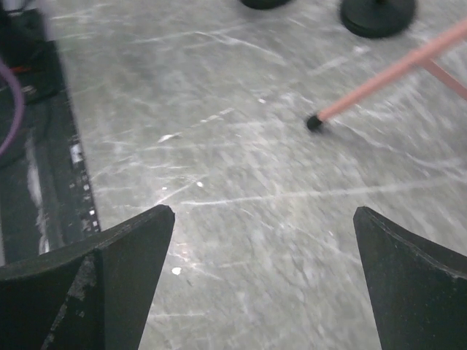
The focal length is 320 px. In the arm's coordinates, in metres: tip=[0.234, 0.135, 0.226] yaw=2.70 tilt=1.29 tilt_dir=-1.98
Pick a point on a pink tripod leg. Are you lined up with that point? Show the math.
Pink tripod leg: at (446, 41)
Spot straight below the gripper: (287, 270)
Error right in the image ~ 0.139 m
Error up in the image ~ 0.156 m
Image right, in the arm's axes = (cos(yaw), sin(yaw)) = (cos(2.70), sin(2.70)) = (-0.904, 0.427)
Image up, in the arm's axes = (-sin(yaw), cos(yaw)) = (-0.427, -0.904)
Move = error right * image right + error up * image up = 0.139 * (-0.904, 0.427) + 0.156 * (-0.427, -0.904) = (-0.192, -0.082) m
Target = tip + move = (0.234, 0.135) + (-0.192, -0.082) = (0.042, 0.053) m
Length of the move = sqrt((-0.192)**2 + (-0.082)**2) = 0.209 m
Lined up (within 0.02 m)? 0.209 >= 0.02, so no
